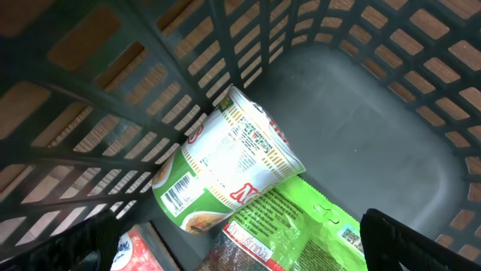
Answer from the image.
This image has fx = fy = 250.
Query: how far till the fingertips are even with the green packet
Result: 9.7 centimetres
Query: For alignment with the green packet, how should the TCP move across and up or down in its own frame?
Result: Right 4.8 centimetres and down 11.2 centimetres
